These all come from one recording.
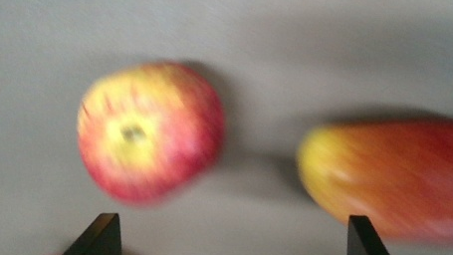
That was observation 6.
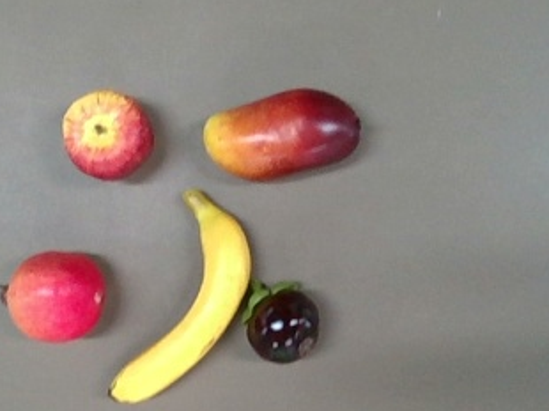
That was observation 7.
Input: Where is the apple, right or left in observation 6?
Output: left
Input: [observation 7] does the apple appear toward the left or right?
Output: left
